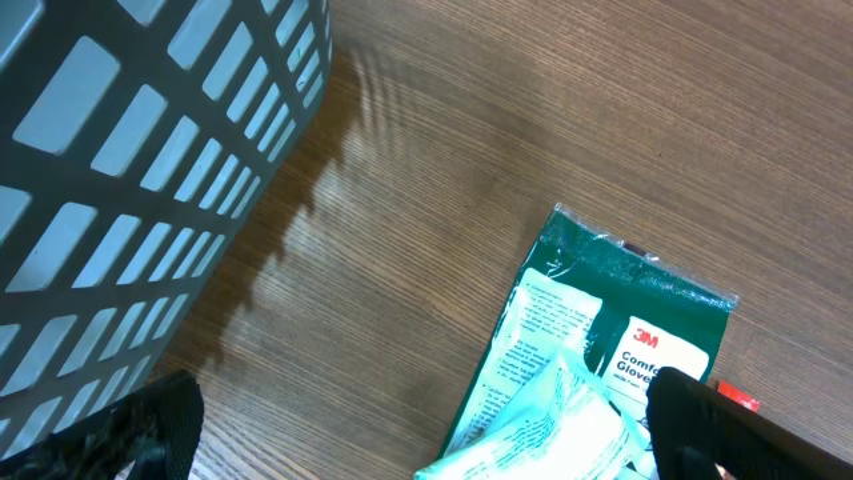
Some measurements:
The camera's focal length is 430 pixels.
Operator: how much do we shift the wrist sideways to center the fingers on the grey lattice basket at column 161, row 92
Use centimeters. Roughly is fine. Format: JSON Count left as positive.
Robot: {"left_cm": 7}
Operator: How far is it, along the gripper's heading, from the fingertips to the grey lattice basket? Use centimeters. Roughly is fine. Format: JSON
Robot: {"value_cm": 6}
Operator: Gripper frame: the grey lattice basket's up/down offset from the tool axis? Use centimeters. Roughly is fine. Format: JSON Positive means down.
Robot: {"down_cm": -6}
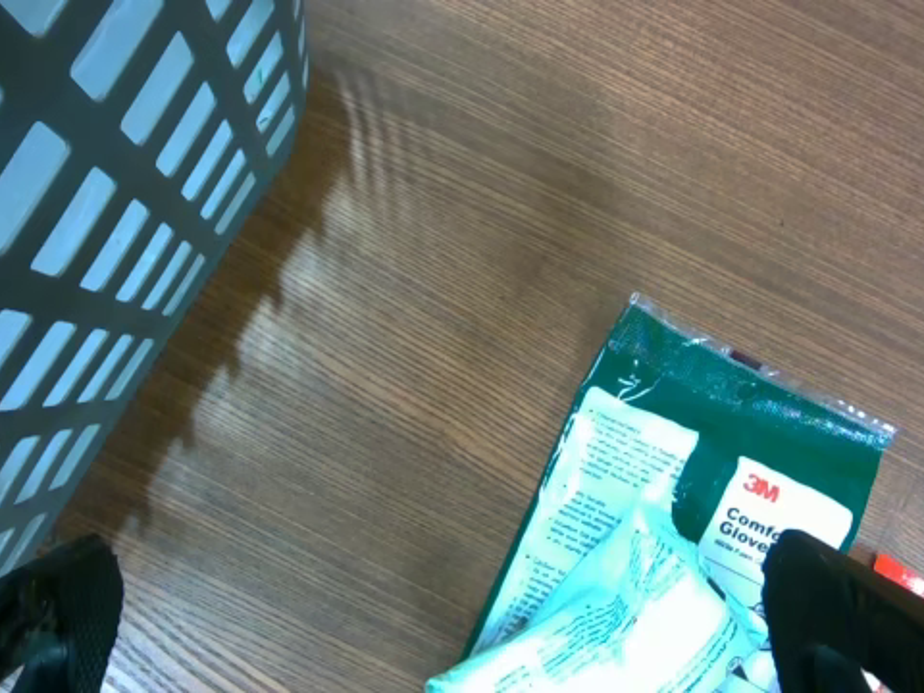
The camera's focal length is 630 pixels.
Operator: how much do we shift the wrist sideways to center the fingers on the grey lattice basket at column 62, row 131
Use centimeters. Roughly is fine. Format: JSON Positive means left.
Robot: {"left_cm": 7}
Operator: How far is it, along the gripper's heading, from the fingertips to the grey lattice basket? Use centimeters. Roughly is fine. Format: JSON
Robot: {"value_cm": 6}
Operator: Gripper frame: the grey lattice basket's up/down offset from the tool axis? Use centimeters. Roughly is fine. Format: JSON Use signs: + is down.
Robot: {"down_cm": -6}
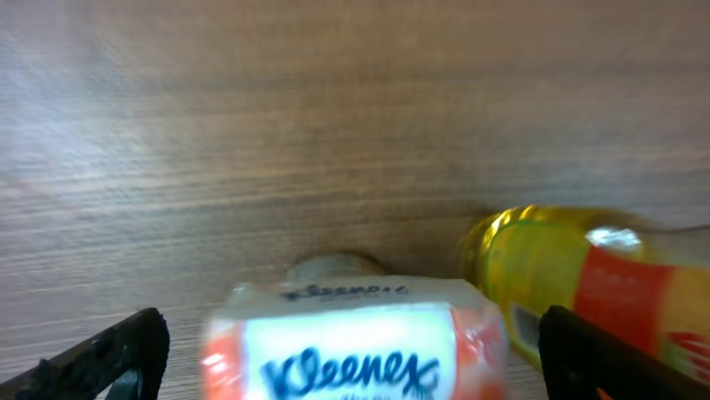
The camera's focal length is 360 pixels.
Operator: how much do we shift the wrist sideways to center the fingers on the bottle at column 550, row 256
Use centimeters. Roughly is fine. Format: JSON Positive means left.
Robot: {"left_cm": -6}
